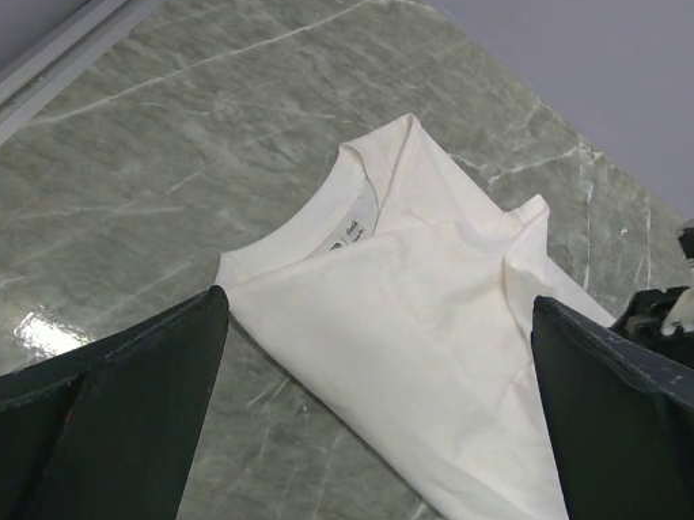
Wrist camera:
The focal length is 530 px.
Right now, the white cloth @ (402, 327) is 27.5 centimeters from the gripper tips.
